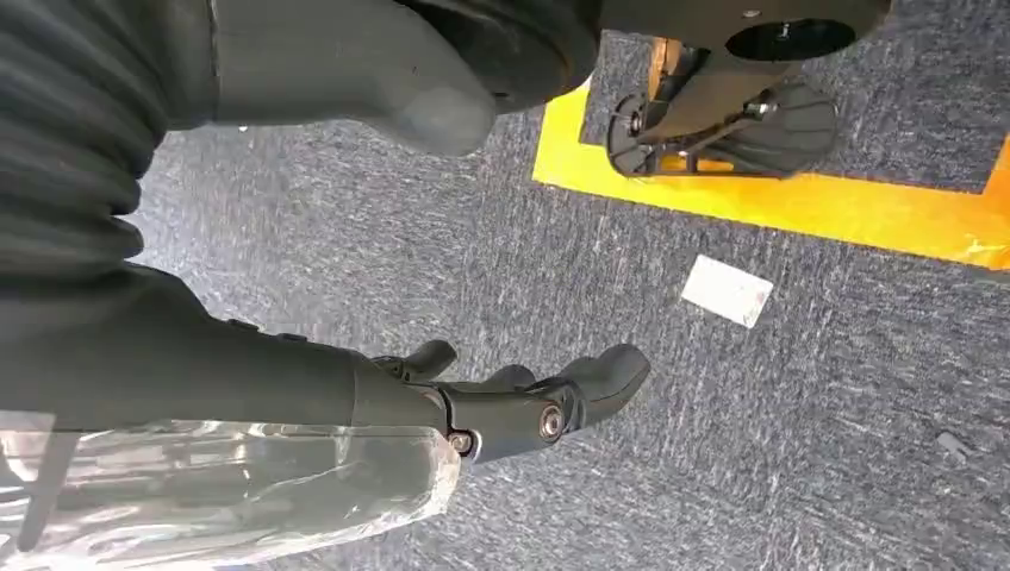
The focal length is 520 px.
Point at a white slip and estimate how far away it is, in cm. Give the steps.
Pixel: (729, 290)
Edges: (688, 275), (763, 306)
Size in pixels = sqrt((763 - 688)^2 + (306 - 275)^2) = 81 px
Real size ≈ 8.4 cm
Distance from the camera = focal length * real size / size in pixels = 520 * 8.4 / 81 = 53.9 cm
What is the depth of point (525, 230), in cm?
70.9
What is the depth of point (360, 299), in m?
0.916
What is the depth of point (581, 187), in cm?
65.7
